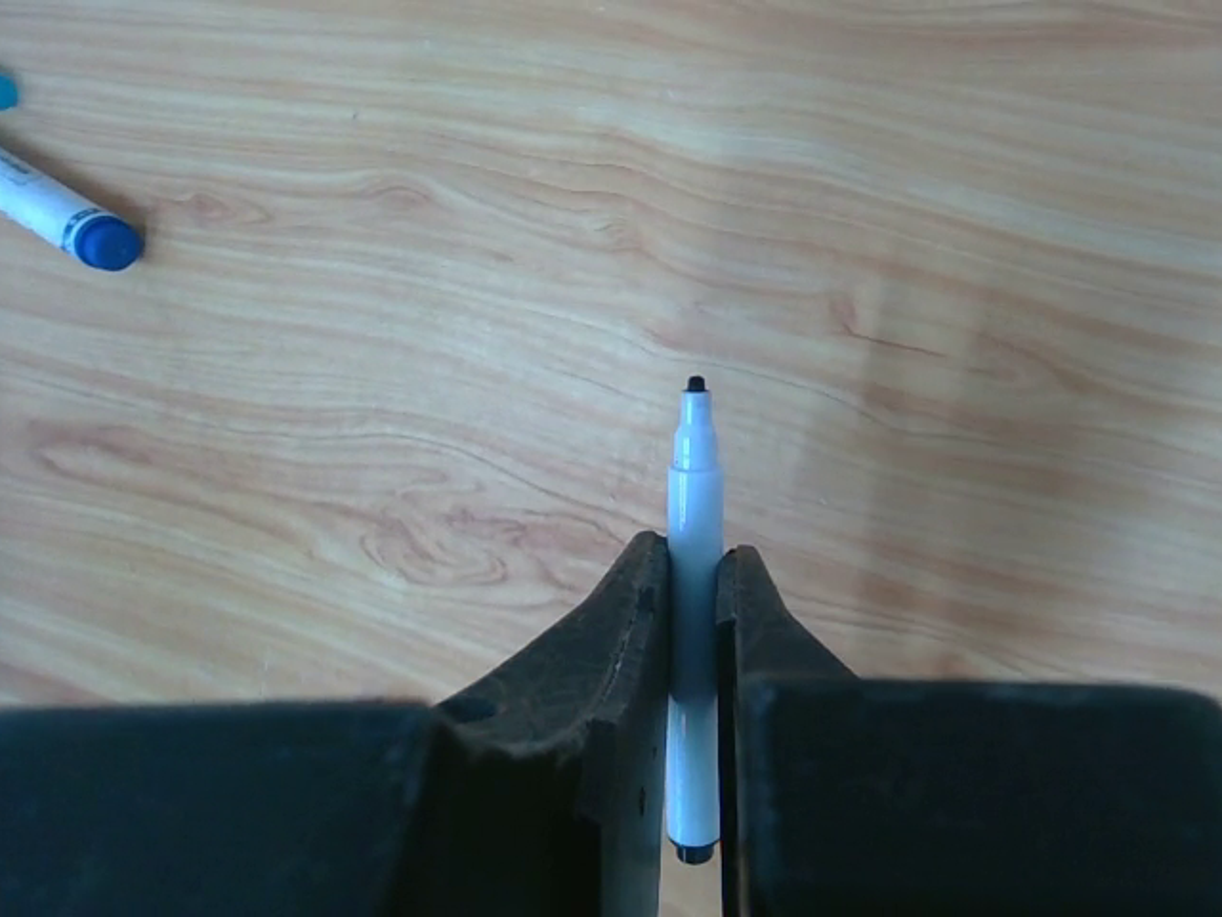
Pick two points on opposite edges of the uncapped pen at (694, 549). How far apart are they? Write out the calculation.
Actual size ≈ 8.4 cm
Edges: (693, 862), (696, 377)
Size in pixels = √((696 - 693)² + (862 - 377)²) = 485 px
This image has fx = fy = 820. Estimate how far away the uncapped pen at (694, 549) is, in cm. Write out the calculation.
Distance from the camera = focal length · actual size / size in pixels = 820 · 8.4 / 485 = 14.2 cm
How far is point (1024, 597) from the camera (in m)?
0.17
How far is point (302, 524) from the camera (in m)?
0.23
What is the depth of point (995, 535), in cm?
17.3
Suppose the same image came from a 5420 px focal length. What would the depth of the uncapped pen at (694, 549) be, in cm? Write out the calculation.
Distance from the camera = focal length · actual size / size in pixels = 5420 · 8.4 / 485 = 93.9 cm
